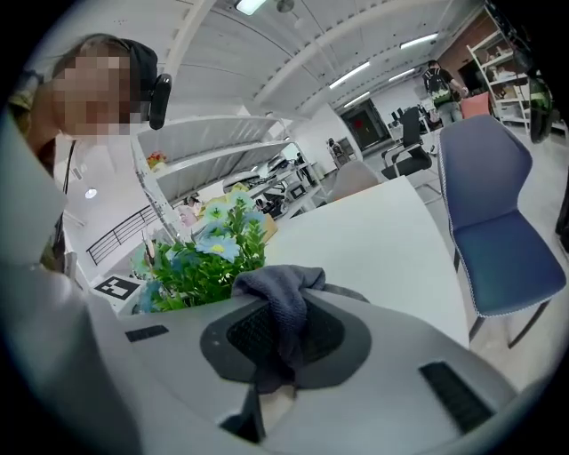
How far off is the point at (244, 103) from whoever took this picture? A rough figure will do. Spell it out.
two hundred eight centimetres

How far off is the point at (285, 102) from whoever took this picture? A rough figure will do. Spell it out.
three hundred centimetres

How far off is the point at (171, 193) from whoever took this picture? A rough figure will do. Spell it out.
ninety-seven centimetres

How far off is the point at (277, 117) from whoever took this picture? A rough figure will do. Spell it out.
one hundred eighty-one centimetres

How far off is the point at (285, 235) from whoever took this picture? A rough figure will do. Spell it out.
forty-six centimetres

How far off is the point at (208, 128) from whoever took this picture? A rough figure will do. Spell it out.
one hundred nine centimetres

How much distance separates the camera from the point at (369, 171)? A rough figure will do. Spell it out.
eighty-two centimetres

